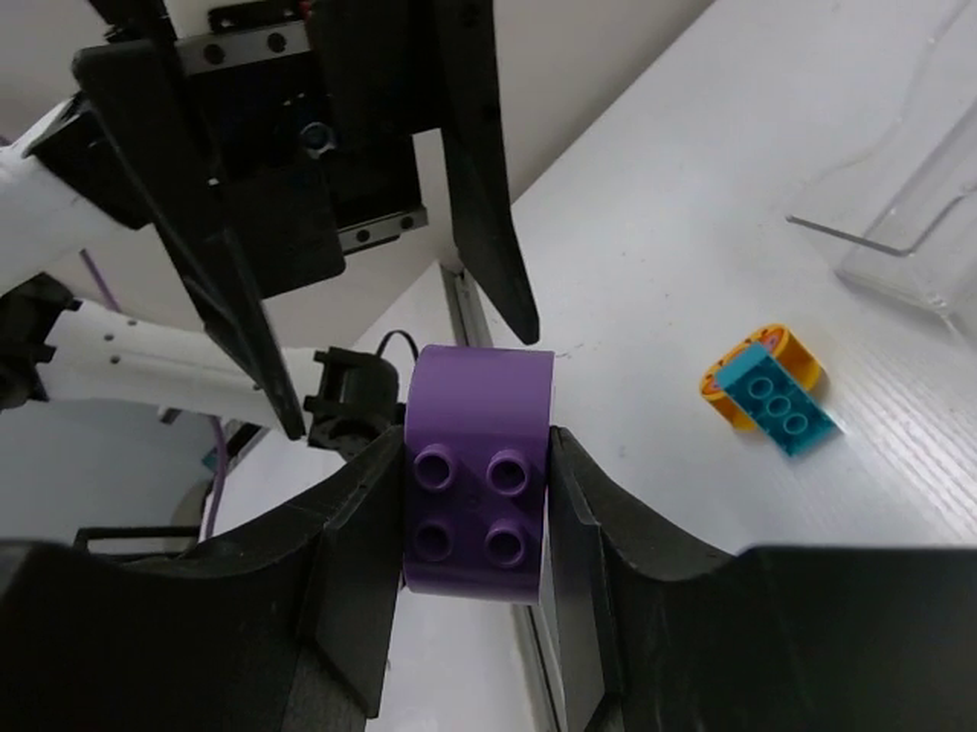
Tell me how far it is between the teal-blue brick at 754,380 and the purple brick at 477,427. (in centimetres)
approximately 24.1 cm
Width across the teal-blue brick at 754,380, please. (in centimetres)
approximately 3.0 cm
Which one is more in the foreground, the teal-blue brick at 754,380 or the purple brick at 477,427?
the purple brick
